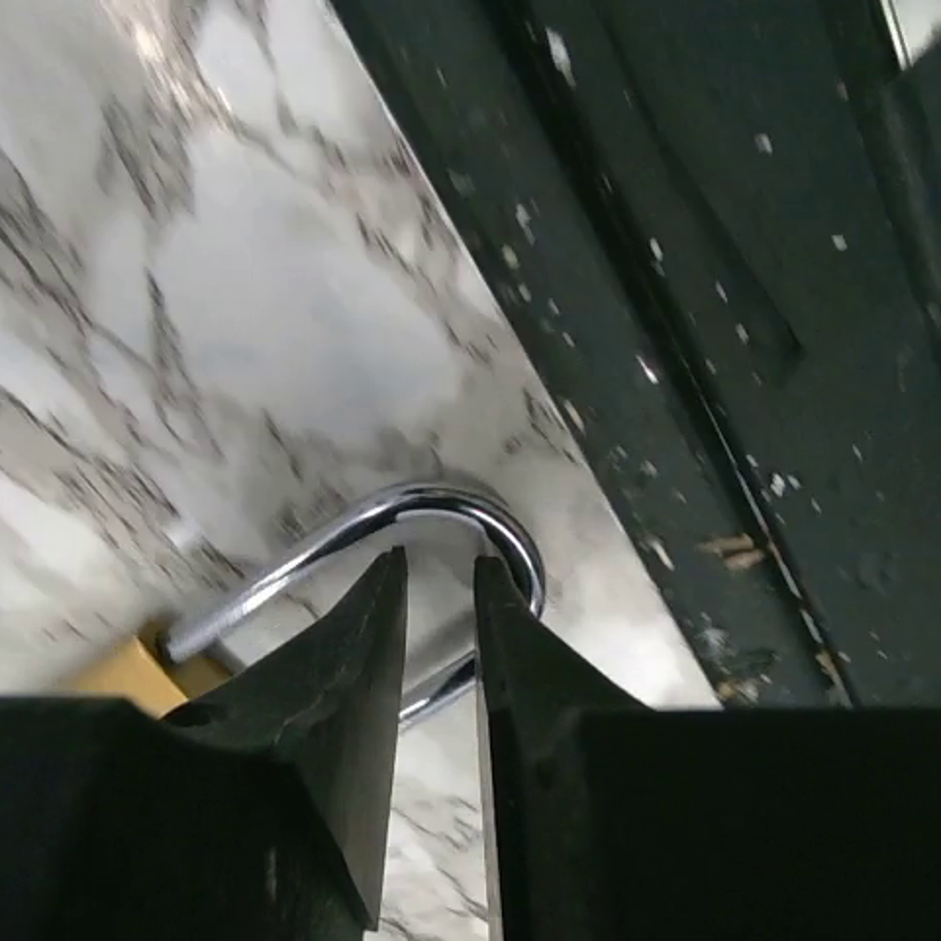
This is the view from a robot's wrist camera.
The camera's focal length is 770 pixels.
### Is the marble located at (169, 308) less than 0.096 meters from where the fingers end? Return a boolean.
true

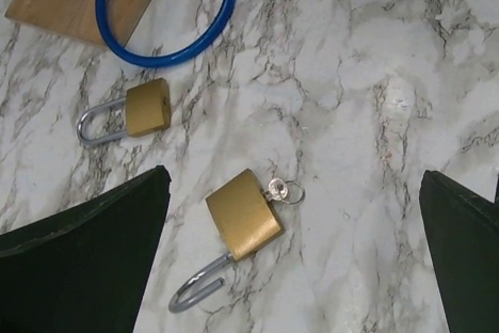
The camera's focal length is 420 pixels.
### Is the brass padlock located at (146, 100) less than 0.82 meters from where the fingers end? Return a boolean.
true

